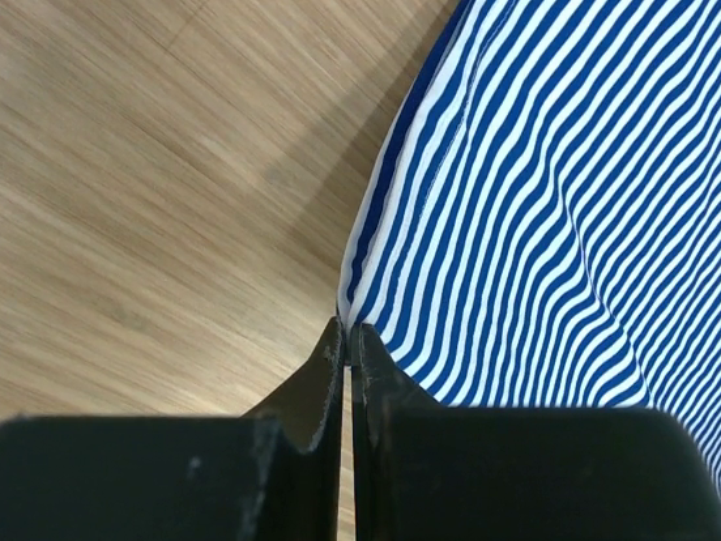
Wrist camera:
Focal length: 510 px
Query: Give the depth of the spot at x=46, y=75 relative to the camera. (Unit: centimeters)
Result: 14.6
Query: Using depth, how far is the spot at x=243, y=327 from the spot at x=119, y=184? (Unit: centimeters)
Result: 6.5
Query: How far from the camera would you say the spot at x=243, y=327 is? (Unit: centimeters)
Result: 19.0
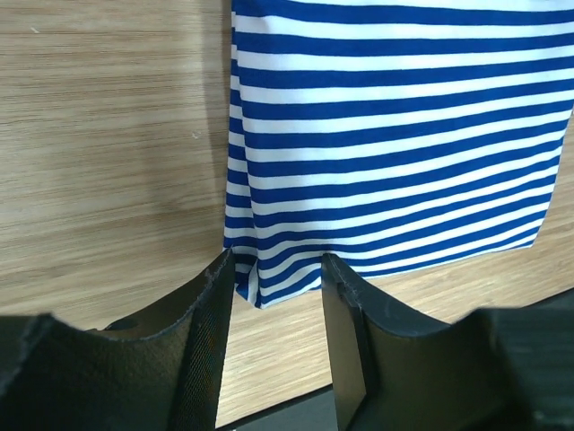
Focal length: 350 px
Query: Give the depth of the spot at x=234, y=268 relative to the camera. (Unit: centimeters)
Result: 14.3
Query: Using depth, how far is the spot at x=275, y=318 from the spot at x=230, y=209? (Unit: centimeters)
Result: 6.6
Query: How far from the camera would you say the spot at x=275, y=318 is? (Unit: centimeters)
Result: 17.6
